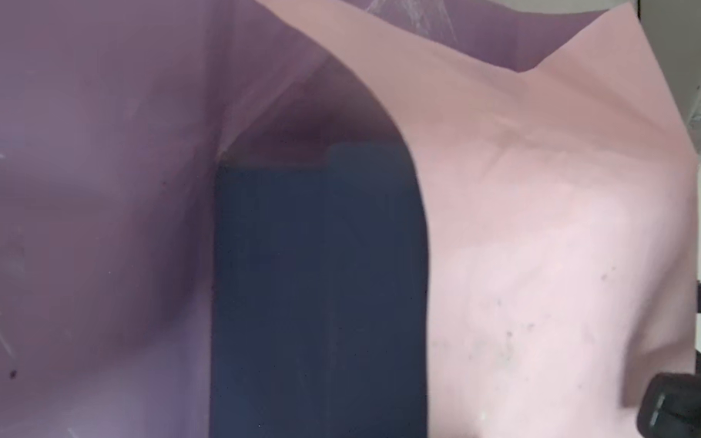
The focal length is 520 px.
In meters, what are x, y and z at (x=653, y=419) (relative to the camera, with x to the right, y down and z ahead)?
(0.076, 0.046, 0.124)

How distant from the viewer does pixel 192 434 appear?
137 millimetres

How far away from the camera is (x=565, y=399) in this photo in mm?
112

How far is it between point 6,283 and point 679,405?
0.151 meters

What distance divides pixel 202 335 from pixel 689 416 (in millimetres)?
122

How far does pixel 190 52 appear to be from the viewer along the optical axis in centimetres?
13.0

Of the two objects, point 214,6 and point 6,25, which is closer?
point 6,25

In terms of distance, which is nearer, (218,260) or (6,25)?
(6,25)

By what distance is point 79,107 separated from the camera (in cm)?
11.7

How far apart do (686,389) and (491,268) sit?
0.231ft

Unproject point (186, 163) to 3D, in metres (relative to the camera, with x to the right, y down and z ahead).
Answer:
(-0.039, -0.013, 0.132)

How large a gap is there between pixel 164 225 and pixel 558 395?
9.7 cm

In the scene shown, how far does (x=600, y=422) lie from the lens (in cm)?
12.3

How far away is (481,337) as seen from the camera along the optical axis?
0.286 ft

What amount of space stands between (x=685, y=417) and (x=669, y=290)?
0.034 metres

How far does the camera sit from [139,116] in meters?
0.124

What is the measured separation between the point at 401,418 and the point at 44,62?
9.7cm

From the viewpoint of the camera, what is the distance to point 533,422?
10.3cm

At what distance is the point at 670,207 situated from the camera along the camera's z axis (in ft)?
0.456

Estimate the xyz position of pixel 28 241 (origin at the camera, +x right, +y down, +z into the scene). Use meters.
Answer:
(-0.065, 0.004, 0.113)
